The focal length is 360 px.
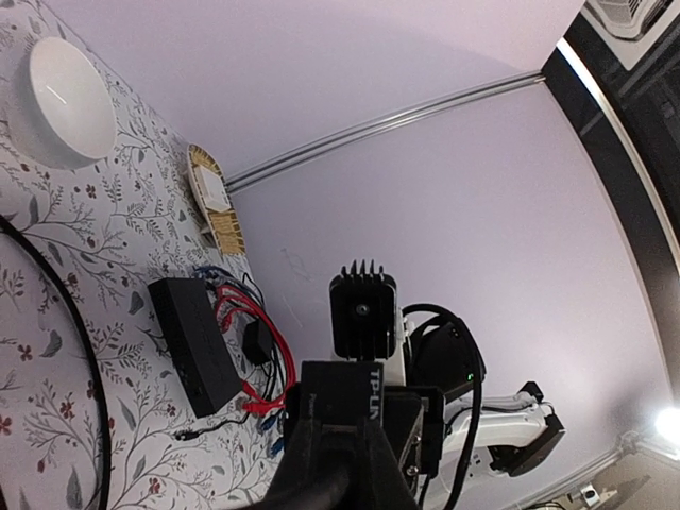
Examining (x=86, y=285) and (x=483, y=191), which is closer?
(x=86, y=285)

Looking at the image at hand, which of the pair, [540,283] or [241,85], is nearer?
[241,85]

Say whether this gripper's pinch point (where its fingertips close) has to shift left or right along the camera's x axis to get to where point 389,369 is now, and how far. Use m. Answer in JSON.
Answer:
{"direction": "right", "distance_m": 0.032}

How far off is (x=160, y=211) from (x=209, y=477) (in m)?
0.344

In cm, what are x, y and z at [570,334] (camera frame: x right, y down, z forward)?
(57.4, 20.7, 74.9)

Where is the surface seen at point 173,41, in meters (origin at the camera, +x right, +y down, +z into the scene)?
(-0.236, -0.301, 0.428)

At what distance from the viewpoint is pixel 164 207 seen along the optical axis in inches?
18.73

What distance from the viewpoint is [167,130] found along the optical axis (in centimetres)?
57.8

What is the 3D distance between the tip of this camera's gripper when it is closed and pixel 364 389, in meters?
0.016

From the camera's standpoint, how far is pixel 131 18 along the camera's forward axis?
0.355m

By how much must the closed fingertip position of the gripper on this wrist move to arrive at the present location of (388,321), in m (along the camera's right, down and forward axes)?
(0.027, -0.013, 0.098)

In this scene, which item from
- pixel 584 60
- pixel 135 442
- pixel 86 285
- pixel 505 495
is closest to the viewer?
pixel 135 442

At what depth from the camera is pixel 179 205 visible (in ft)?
1.741

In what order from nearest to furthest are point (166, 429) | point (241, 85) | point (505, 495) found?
point (166, 429) → point (241, 85) → point (505, 495)

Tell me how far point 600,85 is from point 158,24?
7.842 feet

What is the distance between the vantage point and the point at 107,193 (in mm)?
342

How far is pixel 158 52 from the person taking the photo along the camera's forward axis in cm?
43.4

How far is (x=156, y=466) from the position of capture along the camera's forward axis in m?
0.250

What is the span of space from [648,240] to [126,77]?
2.624 metres

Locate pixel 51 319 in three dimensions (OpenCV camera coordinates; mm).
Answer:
(-212, 51, 209)

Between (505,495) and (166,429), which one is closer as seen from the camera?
(166,429)

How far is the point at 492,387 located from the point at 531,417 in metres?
0.412

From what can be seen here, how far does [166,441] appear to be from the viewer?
0.281 m

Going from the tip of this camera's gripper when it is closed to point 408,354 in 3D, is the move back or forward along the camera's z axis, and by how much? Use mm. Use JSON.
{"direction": "forward", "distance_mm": 178}

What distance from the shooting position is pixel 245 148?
790mm

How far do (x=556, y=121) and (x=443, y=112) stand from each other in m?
0.339

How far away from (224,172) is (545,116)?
885 mm
